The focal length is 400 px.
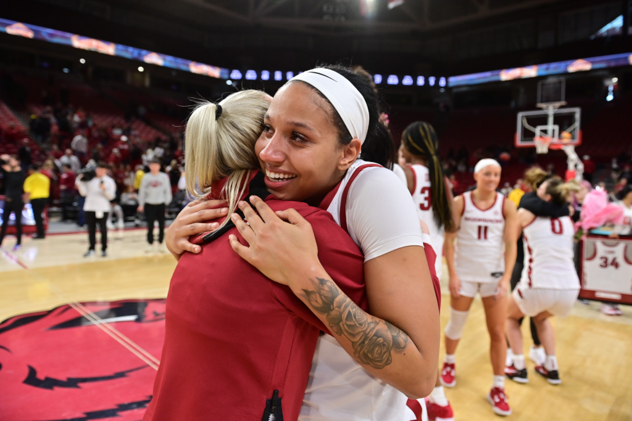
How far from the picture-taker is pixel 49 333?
12.0 feet

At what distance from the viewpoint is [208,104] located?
1.22 meters

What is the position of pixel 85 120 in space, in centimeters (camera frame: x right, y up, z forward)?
(-954, 373, 1658)

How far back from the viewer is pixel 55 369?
3.01 meters

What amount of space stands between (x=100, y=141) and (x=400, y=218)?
17.1 meters

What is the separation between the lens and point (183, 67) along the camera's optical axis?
23.4 meters

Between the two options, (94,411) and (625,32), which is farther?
(625,32)

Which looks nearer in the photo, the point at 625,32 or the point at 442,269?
the point at 442,269

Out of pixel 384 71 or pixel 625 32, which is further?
pixel 384 71

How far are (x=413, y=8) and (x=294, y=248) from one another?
2617 cm

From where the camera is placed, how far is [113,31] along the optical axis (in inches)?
796

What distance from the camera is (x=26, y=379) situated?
2.85 metres

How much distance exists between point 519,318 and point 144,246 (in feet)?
23.8

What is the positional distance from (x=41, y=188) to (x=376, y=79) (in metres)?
19.5

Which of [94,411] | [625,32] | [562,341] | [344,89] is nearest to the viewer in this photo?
[344,89]

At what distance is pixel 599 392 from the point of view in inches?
124

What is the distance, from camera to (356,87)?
1162 mm

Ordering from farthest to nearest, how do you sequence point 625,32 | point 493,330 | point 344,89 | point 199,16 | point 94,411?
1. point 199,16
2. point 625,32
3. point 493,330
4. point 94,411
5. point 344,89

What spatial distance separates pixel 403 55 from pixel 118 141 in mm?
16998

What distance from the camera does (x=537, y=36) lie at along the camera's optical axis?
22.0 meters

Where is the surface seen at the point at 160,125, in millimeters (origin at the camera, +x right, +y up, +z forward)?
(-8323, 4549, 21391)

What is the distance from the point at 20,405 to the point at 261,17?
24.8 meters

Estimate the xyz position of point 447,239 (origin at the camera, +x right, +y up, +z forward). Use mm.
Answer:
(1087, -240, 3318)
